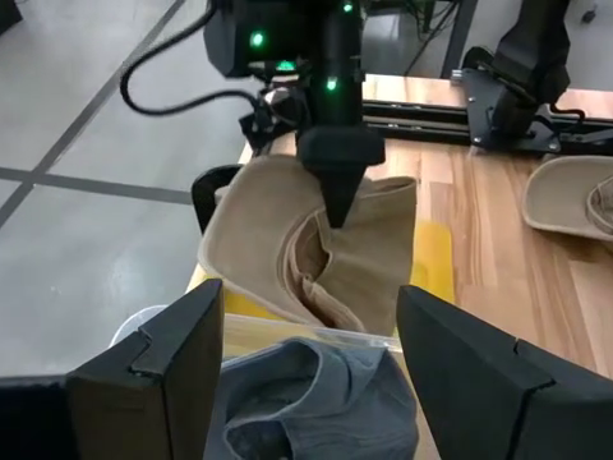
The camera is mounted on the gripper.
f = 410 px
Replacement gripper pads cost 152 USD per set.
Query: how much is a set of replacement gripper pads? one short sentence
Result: A set costs 152 USD.
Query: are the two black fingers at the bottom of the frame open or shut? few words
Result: Open, spread apart
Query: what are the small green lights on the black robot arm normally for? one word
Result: Indication
Query: I want to know how far the yellow bin near <432, 261> is from the point at <74, 53>. (Unit: m) Use a full sentence.
Result: From the yellow bin near <432, 261> to the point at <74, 53> it is 3.158 m.
Query: How far from the camera would you say the point at <238, 334> is? (Unit: m) Use a full sentence.
Result: The picture puts the point at <238, 334> at a depth of 0.308 m.
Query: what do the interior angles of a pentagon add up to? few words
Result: 540 degrees
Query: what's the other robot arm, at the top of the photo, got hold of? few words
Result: A tan fabric hat
